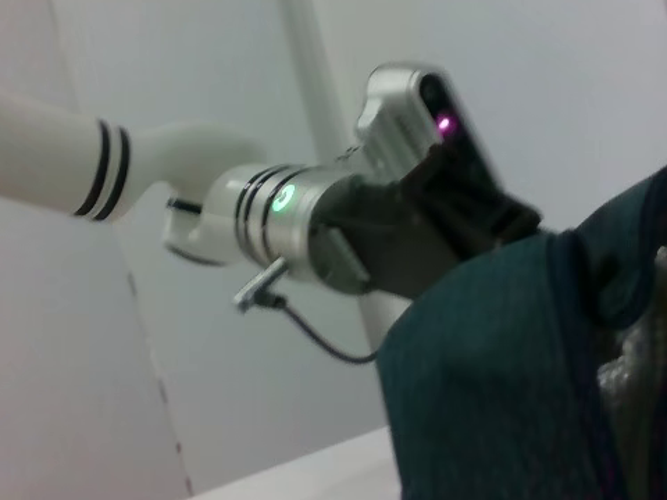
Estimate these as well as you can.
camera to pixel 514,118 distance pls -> Around 92.2 cm.
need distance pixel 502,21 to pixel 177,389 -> Around 86.2 cm.
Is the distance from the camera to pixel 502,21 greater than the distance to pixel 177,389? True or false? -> False.
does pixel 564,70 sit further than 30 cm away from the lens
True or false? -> True.
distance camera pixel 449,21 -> Around 98.4 cm.
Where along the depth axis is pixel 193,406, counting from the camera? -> Around 145.4 cm.
